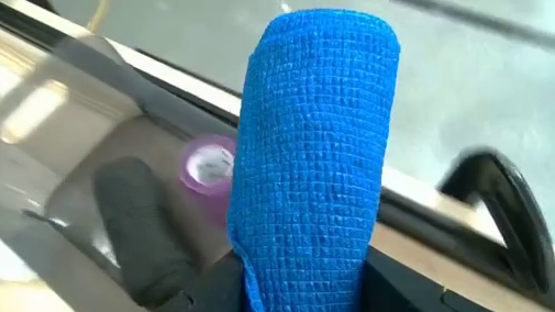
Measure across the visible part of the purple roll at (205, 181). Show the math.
True size ≈ 5.0 cm
Edge pixels: (202, 211), (210, 136)
Size in pixels = √((210 − 202)² + (211 − 136)²) = 75 px
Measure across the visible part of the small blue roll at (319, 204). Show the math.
True size ≈ 4.0 cm
Edge pixels: (232, 192), (376, 212)
Size in pixels = √((376 − 232)² + (212 − 192)²) = 145 px
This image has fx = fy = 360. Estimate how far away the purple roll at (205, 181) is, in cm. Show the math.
Depth = focal length × true size / size in pixels = 360 × 5.0 / 75 = 24.0 cm
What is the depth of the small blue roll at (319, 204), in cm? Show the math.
Depth = focal length × true size / size in pixels = 360 × 4.0 / 145 = 9.9 cm
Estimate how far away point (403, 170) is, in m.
1.221
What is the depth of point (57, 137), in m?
0.282
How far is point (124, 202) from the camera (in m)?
0.243
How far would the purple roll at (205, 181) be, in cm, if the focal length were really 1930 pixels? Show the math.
Depth = focal length × true size / size in pixels = 1930 × 5.0 / 75 = 128.7 cm
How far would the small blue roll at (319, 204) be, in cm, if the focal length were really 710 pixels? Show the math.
Depth = focal length × true size / size in pixels = 710 × 4.0 / 145 = 19.6 cm
